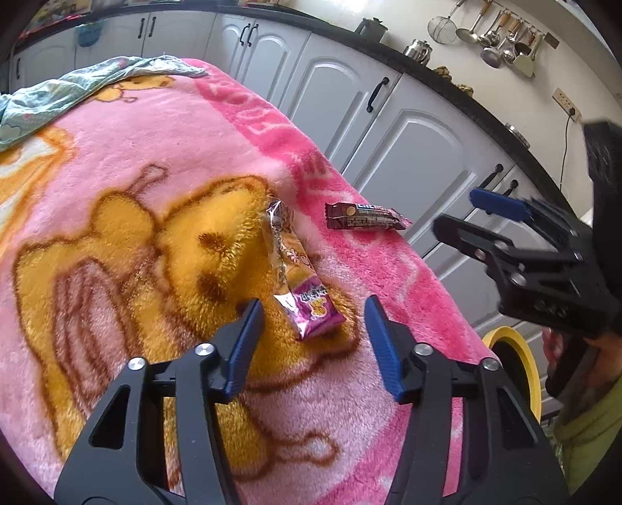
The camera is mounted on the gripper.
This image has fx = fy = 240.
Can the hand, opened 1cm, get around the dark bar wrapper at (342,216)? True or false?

false

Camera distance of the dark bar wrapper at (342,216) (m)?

I'd estimate 0.184m.

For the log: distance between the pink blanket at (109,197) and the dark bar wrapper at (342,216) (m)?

Straight line: 0.177m.

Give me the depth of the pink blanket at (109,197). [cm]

Roughly 11.9cm.

